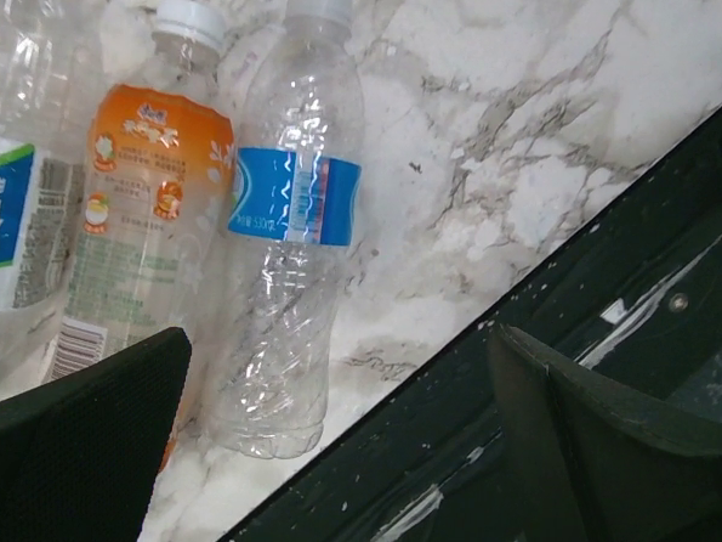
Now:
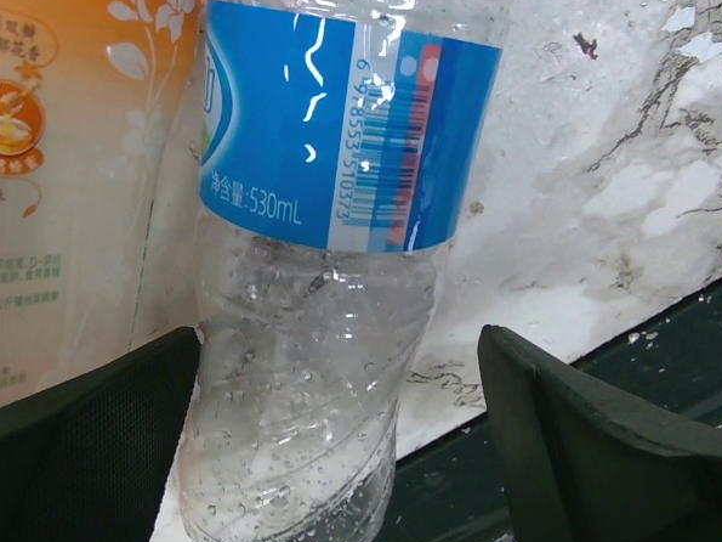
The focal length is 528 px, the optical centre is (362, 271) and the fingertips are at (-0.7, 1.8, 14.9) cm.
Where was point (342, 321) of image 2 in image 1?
[292, 277]
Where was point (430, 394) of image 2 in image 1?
[365, 373]
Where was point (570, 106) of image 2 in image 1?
[414, 196]
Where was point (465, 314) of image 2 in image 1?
[378, 315]
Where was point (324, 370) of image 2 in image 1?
[284, 306]
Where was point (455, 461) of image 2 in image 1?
[388, 424]
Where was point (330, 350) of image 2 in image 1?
[286, 295]
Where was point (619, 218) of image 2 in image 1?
[452, 252]
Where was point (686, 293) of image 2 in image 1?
[501, 294]
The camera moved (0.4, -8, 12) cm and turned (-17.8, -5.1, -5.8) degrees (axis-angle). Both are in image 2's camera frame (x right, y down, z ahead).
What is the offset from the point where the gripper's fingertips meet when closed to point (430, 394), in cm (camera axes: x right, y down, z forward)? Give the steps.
In image 1: (365, 373)
Lens distortion: small
Without the rotation = (365, 373) rotated by (17.8, 5.1, 5.8) degrees = (410, 210)
Shift in y = 210 − 394 = -184 px
Pixels from centre = 210 − 271 = -61 px
Depth = (focal length × move down − pixels from centre × move ahead) / shift = (528 × (-8) − (-61) × 12) / (-184) = (-4224 − (-732)) / (-184) = -3492 / (-184) = 19.0 cm
Right of the camera = (x − centre x) × depth / focal length = (430 − 362) × 19.0 / 528 = 2.4 cm
Down from the camera = (y − centre y) × depth / focal length = (394 − 271) × 19.0 / 528 = 4.4 cm
From the fingertips = (right, down, depth) − fingertips = (2.4, 4.4, 19.0) − (-0.7, 1.8, 14.9) = (3.1, 2.6, 4.1) cm
Between the fingers? no
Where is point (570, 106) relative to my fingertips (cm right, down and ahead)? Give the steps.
In image 1: (414, 196)
Lens distortion: small
Without the rotation = (414, 196) rotated by (17.8, 5.1, 5.8) degrees = (487, 22)
Shift in y = 22 − 106 = -84 px
Pixels from centre = 22 − 271 = -249 px
Depth = (focal length × move down − pixels from centre × move ahead) / shift = (528 × (-8) − (-249) × 12) / (-84) = (-4224 − (-2988)) / (-84) = -1236 / (-84) = 14.7 cm
Right of the camera = (x − centre x) × depth / focal length = (570 − 362) × 14.7 / 528 = 5.8 cm
Down from the camera = (y − centre y) × depth / focal length = (106 − 271) × 14.7 / 528 = -4.6 cm
From the fingertips = (right, down, depth) − fingertips = (5.8, -4.6, 14.7) − (-0.7, 1.8, 14.9) = (6.5, -6.4, -0.2) cm
Between the fingers? no
